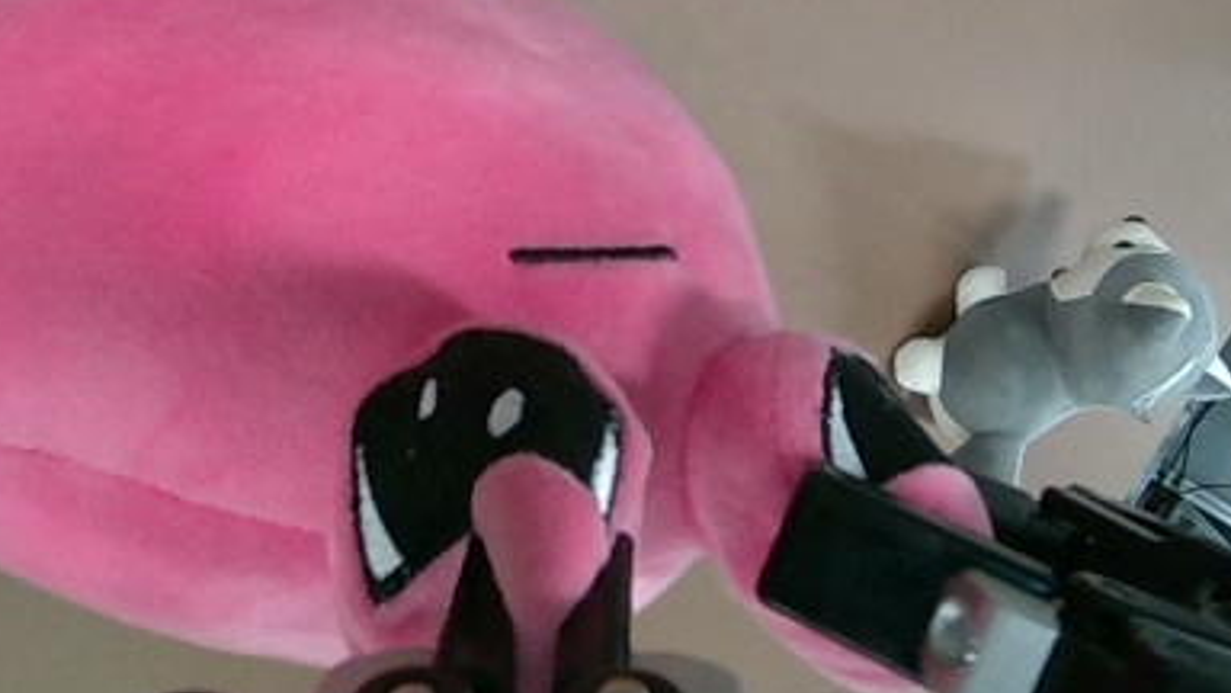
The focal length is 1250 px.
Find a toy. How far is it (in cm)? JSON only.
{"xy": [1117, 328], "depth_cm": 76.1}
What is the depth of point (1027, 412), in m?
0.821
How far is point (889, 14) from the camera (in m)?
0.745
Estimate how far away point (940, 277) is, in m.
0.860
